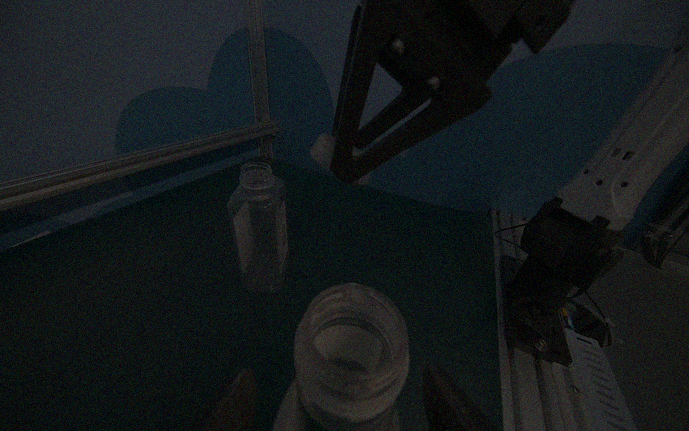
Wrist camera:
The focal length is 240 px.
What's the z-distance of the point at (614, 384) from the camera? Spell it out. Twenty-eight centimetres.
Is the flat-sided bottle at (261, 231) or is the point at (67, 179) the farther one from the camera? The point at (67, 179).
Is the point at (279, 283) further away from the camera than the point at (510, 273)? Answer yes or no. No.
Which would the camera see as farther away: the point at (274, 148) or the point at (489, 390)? The point at (274, 148).
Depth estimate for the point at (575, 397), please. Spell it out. Twenty-seven centimetres.
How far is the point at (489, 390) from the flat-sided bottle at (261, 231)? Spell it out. Thirty-one centimetres.
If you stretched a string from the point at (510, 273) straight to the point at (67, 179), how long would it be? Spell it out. Seventy-four centimetres.
